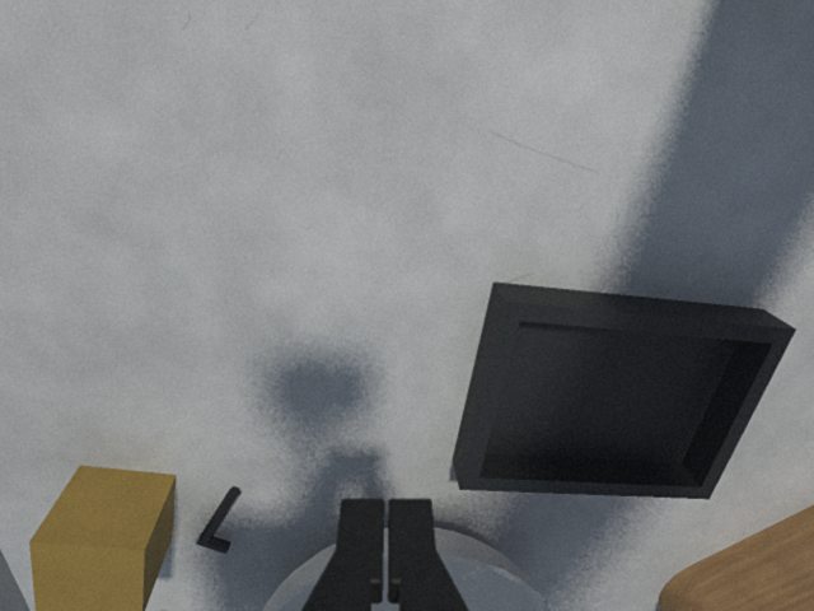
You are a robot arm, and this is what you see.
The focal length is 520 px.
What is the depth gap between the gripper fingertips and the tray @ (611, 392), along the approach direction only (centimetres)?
about 10.3 centimetres
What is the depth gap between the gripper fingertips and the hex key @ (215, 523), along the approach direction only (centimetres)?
about 8.6 centimetres
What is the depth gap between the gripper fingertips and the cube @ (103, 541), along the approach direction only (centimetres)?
about 5.1 centimetres
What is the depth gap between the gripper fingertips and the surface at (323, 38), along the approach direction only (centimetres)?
about 10.0 centimetres
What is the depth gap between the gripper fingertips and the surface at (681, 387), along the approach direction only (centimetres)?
about 10.6 centimetres
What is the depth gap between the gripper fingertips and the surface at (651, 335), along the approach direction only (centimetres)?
about 10.5 centimetres
